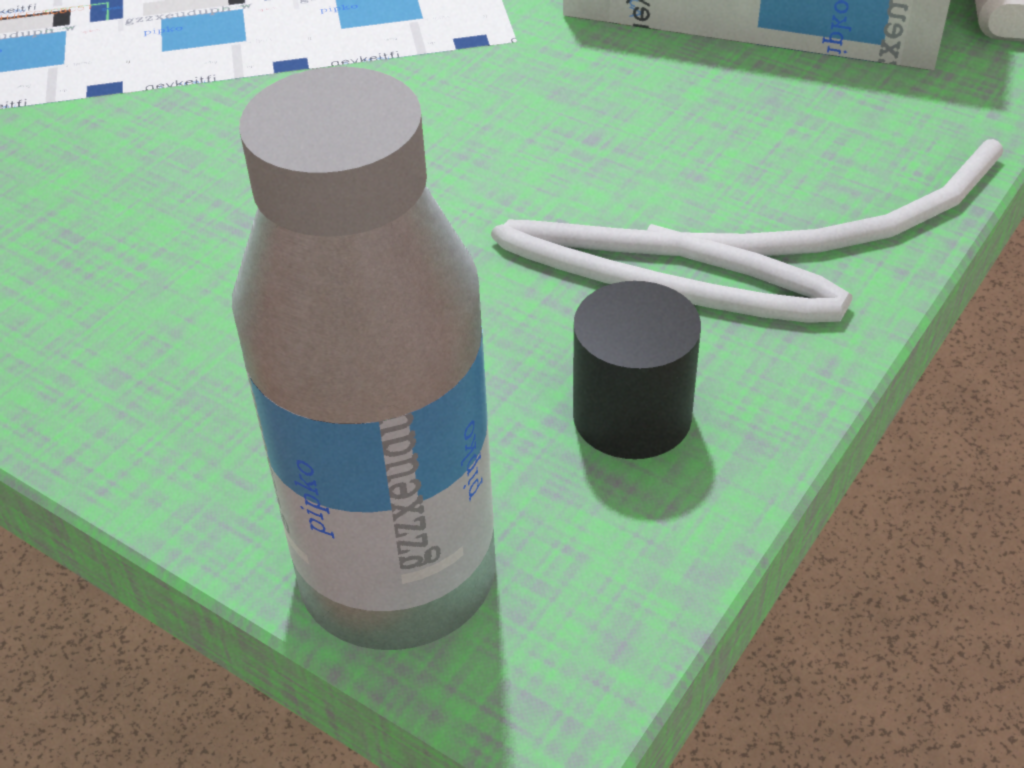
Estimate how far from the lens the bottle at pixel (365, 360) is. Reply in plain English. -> The distance between the lens and the bottle at pixel (365, 360) is 9.2 in.
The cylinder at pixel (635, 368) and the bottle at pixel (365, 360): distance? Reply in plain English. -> Straight-line distance, the cylinder at pixel (635, 368) to the bottle at pixel (365, 360): 3.7 in.
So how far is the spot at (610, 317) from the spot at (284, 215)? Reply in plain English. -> Going straight from the spot at (610, 317) to the spot at (284, 215) covers 4.6 in.
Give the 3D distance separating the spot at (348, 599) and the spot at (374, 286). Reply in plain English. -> The direct distance between the spot at (348, 599) and the spot at (374, 286) works out to 3.3 in.
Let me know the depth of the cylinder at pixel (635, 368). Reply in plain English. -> The cylinder at pixel (635, 368) lies at roughly 12.2 in from the camera.
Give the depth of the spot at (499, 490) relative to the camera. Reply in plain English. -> The estimated depth of the spot at (499, 490) from the camera is 12.9 in.
